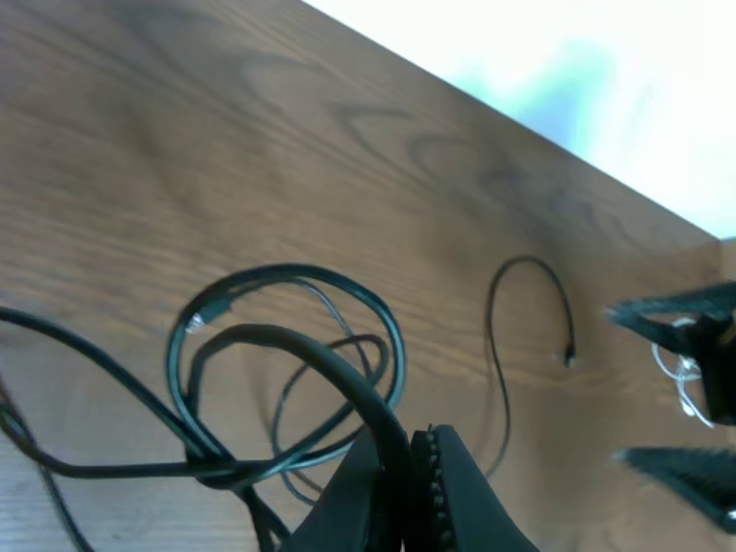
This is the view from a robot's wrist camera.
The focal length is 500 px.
The depth of the spot at pixel [54, 98] is 38.4 cm.
The depth of the spot at pixel [266, 126] is 47.0 cm.
The depth of the spot at pixel [549, 503] is 60.8 cm.
The depth of the spot at pixel [151, 69] is 42.3 cm.
